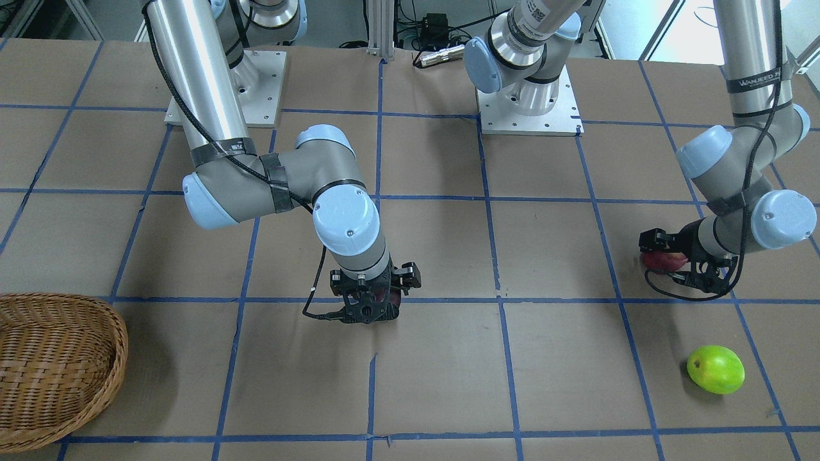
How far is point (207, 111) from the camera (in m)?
0.547
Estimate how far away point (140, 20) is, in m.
0.556
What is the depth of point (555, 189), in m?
1.002
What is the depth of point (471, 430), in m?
0.744
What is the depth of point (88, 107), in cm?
105.9
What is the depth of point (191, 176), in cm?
56.3
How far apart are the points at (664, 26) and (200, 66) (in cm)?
191.2
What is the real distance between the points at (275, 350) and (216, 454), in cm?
18.1
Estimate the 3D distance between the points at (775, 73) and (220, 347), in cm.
97.6
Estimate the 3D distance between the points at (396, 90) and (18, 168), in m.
0.859
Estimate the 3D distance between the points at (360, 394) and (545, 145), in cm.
70.6
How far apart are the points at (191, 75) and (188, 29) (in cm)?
5.3
